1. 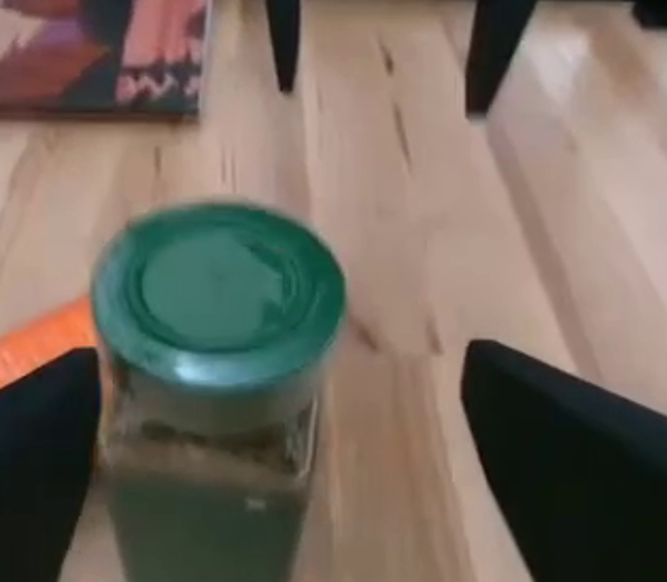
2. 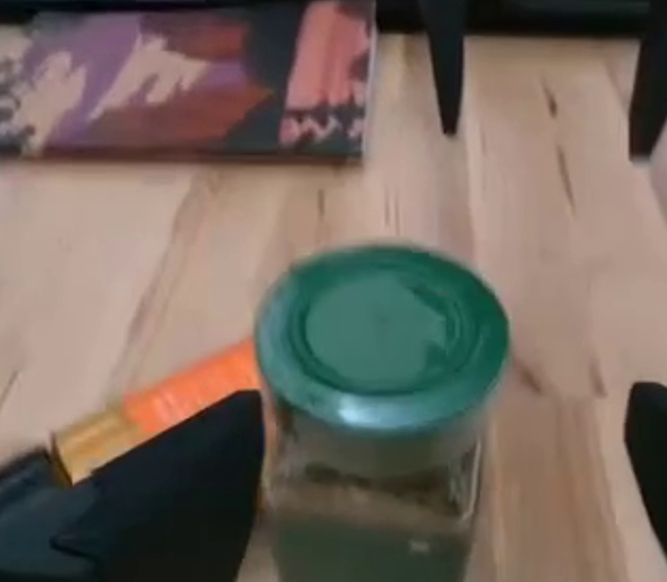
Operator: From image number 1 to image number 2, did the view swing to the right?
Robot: no
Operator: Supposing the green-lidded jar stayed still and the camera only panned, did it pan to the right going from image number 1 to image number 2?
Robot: no
